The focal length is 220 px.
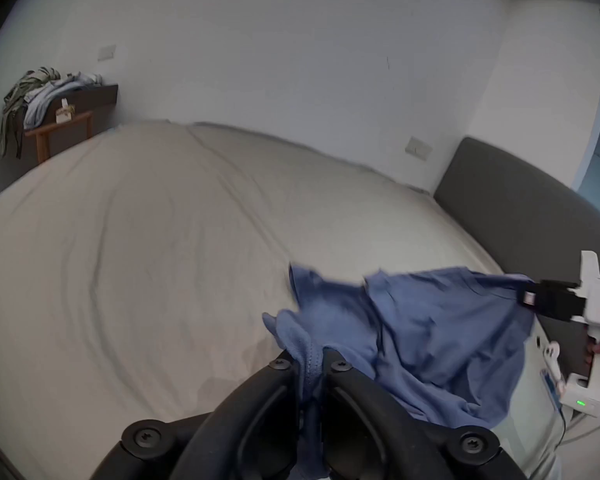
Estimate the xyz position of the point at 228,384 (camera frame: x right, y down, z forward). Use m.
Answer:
(-0.082, 0.160, 0.204)

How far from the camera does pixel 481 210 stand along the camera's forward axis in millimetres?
883

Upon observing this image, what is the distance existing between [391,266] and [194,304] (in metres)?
0.420

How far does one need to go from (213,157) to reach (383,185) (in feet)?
2.695

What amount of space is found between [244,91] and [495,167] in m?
1.404

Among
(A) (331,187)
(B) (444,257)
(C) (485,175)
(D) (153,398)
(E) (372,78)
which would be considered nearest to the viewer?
(D) (153,398)

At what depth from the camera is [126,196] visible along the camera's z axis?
0.415 metres

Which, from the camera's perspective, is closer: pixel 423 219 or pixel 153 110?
pixel 423 219

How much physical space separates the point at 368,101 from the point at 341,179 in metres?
0.589

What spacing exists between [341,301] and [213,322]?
18.3 cm

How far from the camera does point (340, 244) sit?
49.6 centimetres

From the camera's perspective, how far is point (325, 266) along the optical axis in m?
0.418

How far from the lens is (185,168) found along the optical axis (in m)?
0.598

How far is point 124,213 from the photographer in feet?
1.212

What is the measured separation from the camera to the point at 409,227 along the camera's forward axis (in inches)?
28.53

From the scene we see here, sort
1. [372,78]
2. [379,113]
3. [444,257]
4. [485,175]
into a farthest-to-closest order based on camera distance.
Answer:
[379,113] → [372,78] → [485,175] → [444,257]

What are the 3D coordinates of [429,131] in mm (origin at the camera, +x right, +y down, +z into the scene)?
(787, -692, 1121)

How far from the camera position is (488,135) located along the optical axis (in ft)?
2.963

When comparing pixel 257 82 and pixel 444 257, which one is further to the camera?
pixel 257 82

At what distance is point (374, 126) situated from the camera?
1.141 metres

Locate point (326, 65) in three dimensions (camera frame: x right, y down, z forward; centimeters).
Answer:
(12.1, -94.4, 95.1)

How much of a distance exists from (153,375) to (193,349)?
60 mm

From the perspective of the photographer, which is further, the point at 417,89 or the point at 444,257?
the point at 417,89
